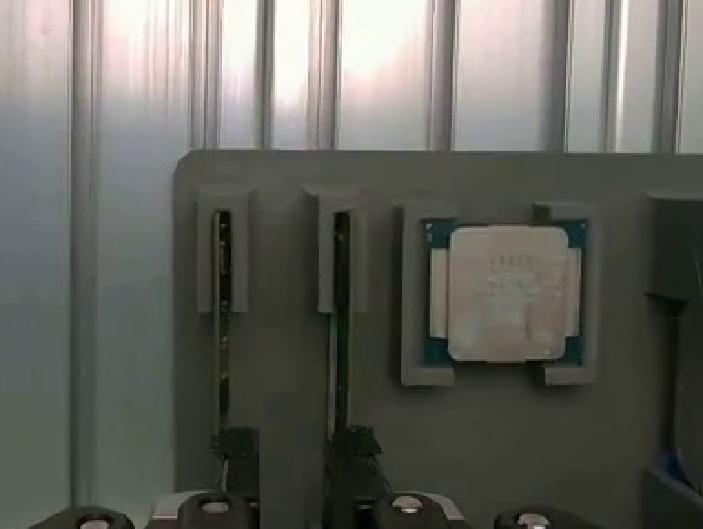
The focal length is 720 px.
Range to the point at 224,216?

Approximately 21.1 cm

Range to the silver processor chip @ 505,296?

Approximately 23.5 cm

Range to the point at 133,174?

Approximately 23.2 cm

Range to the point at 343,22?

Approximately 23.9 cm

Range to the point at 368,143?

Approximately 24.3 cm

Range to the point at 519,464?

Approximately 25.4 cm

